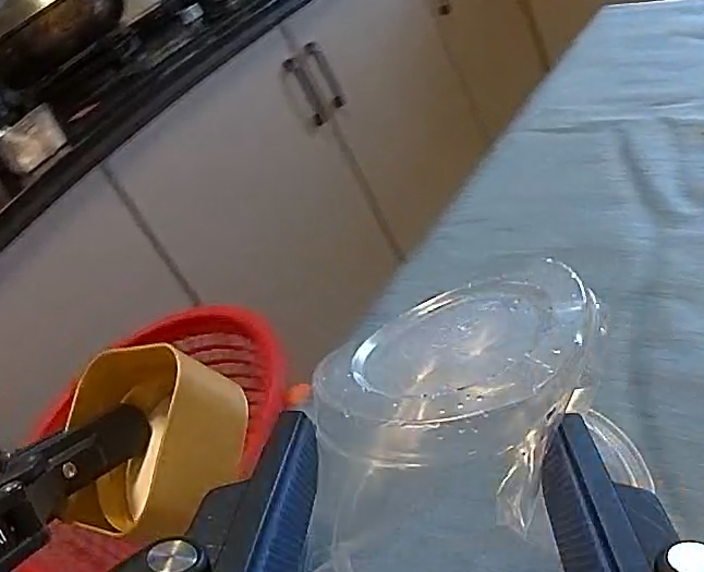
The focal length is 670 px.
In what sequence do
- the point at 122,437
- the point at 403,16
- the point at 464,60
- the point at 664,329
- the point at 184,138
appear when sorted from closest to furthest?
the point at 122,437 → the point at 664,329 → the point at 184,138 → the point at 403,16 → the point at 464,60

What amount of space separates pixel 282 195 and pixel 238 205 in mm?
90

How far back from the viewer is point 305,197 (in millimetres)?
1114

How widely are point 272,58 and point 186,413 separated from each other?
92.4cm

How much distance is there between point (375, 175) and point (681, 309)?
1.002m

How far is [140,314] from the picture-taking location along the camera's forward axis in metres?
0.904

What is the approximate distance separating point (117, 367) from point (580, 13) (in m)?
1.574

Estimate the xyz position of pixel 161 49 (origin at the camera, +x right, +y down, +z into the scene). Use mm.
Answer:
(-325, -389, 1038)

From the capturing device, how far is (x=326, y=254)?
1.158m

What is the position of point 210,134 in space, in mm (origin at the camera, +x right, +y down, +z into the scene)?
(-213, -222, 962)

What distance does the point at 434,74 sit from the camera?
4.375 feet

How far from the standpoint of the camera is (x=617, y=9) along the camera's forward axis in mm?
540

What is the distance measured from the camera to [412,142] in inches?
51.28

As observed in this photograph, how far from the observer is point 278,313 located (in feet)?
3.584

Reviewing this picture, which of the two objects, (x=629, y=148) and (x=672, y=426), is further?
(x=629, y=148)

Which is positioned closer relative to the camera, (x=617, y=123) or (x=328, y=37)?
(x=617, y=123)

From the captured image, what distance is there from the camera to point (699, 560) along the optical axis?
7.5cm

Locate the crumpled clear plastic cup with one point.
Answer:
[459,441]
